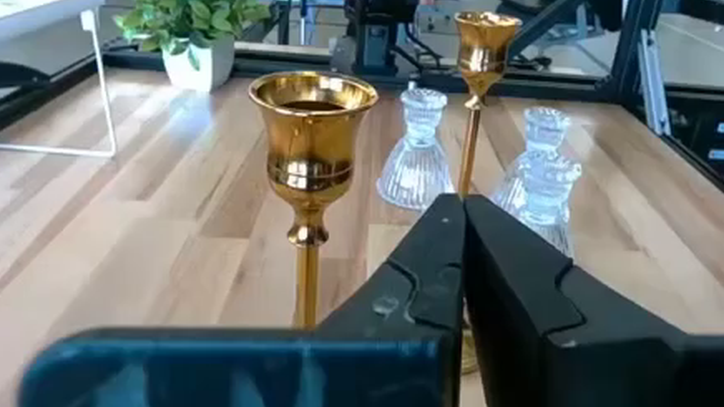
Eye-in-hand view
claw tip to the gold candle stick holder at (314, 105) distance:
5.8 cm.
